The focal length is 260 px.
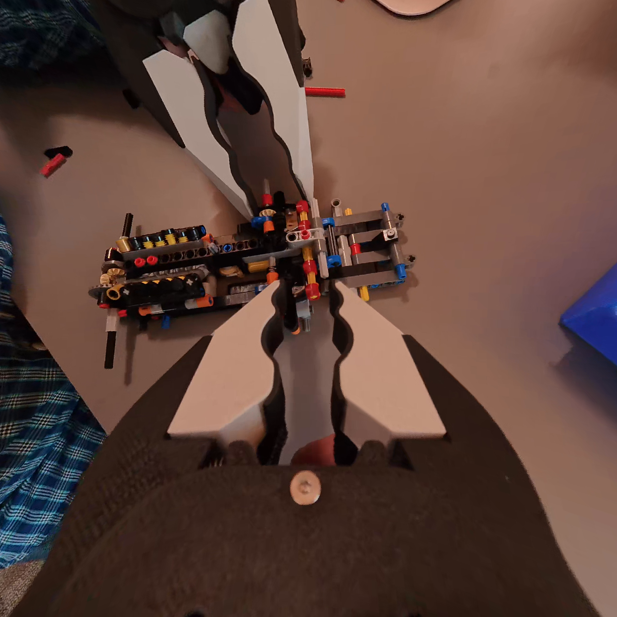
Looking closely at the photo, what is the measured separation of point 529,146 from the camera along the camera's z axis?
7.72 inches

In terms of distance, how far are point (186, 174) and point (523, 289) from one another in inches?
10.61

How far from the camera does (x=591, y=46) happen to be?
0.216m

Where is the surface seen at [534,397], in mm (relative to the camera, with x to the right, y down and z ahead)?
(131, 51, 150)

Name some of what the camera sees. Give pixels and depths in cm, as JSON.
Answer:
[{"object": "chassis", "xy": [233, 263], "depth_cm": 17.5}, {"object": "red axle", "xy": [324, 92], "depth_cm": 22.6}, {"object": "blue plaid cloth", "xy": [36, 451], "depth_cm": 21.6}]

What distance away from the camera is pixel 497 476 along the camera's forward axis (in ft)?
0.180

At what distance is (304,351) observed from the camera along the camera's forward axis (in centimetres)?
17.2

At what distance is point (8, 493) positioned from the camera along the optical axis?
217 millimetres

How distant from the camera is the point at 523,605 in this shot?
0.037 metres

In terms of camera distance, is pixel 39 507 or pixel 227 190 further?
pixel 39 507

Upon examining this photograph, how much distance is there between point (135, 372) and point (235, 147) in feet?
0.649

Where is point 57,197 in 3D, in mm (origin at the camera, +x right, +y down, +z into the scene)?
(-220, -97, 227)

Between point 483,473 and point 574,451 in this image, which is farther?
point 574,451

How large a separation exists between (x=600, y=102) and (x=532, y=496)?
0.306 meters

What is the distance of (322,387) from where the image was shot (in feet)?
0.538

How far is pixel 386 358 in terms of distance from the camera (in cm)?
8.4

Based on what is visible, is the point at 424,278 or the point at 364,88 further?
the point at 364,88

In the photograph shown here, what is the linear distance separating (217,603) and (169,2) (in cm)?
21.1
